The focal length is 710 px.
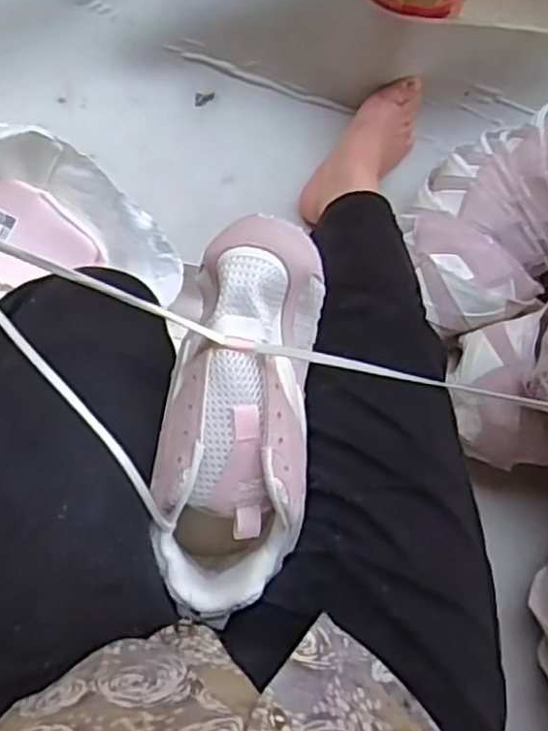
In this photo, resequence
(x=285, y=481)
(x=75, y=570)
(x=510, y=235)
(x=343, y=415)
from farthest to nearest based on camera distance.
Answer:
(x=510, y=235) → (x=343, y=415) → (x=285, y=481) → (x=75, y=570)

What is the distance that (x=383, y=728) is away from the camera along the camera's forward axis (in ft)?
1.065

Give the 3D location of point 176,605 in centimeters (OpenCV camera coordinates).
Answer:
(-5.9, 14.5, 43.0)

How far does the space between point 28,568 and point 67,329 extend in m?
0.150

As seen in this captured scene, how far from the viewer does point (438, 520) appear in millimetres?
443

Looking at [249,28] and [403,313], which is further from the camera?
[249,28]

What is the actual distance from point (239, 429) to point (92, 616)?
130 mm

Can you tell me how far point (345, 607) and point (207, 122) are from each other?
0.632 meters

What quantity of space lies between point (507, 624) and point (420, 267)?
0.378 meters

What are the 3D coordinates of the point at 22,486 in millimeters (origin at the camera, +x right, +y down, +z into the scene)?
(-134, 64, 376)

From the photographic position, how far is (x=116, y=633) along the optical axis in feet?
1.262

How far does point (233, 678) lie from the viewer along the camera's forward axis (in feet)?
1.084

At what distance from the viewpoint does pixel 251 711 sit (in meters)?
0.302

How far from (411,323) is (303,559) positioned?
0.617 ft

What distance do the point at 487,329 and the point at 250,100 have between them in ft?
1.317

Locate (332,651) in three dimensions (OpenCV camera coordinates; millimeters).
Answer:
(28, 140, 353)

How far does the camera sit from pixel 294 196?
847mm

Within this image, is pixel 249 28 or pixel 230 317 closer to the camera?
pixel 230 317

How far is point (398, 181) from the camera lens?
0.887 metres

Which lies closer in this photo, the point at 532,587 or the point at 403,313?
the point at 403,313

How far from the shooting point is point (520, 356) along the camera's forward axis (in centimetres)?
69.0

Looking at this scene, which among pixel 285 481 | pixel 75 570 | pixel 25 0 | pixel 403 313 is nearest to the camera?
pixel 75 570

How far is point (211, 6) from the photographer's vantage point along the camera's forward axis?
2.715 feet
